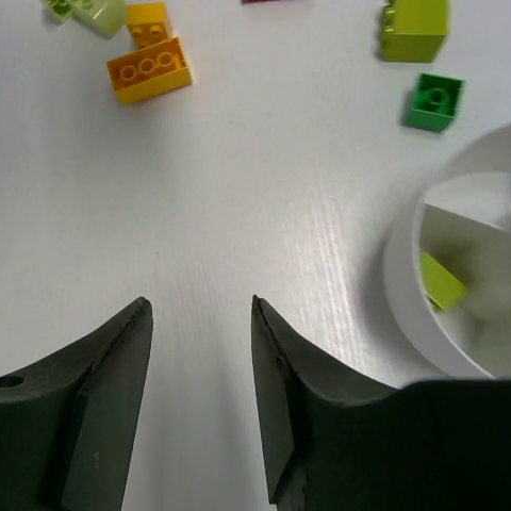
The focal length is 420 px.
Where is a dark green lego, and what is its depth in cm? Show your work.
Pixel: (432, 111)
Edges: (426, 130), (440, 77)
Apparent size = sqrt((440 - 426)**2 + (130 - 77)**2) = 55 px
True size ~ 3.8 cm
Distance from the camera = focal length * true size / apparent size = 420 * 3.8 / 55 = 29.0 cm
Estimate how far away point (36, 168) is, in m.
0.359
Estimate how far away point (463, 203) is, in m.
0.293
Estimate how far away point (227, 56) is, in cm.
35.6
